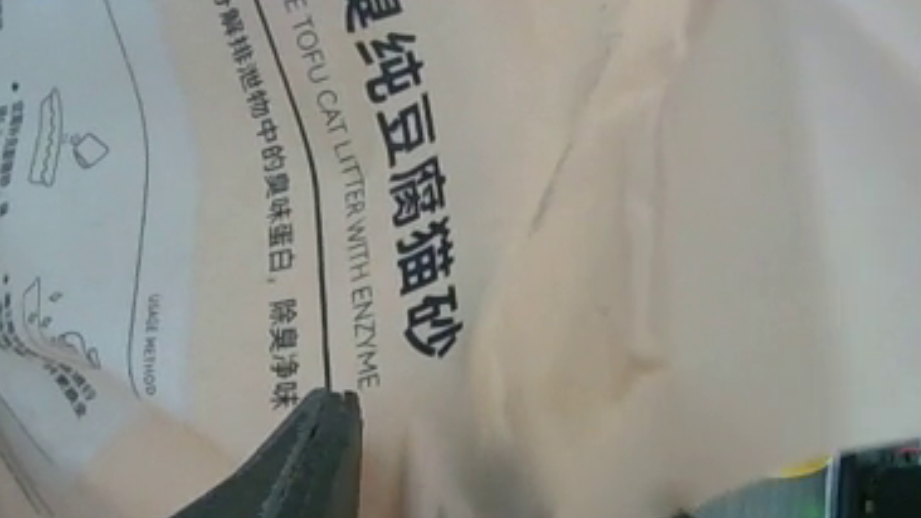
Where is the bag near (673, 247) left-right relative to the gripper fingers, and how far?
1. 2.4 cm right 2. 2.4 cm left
1. 2.4 cm right

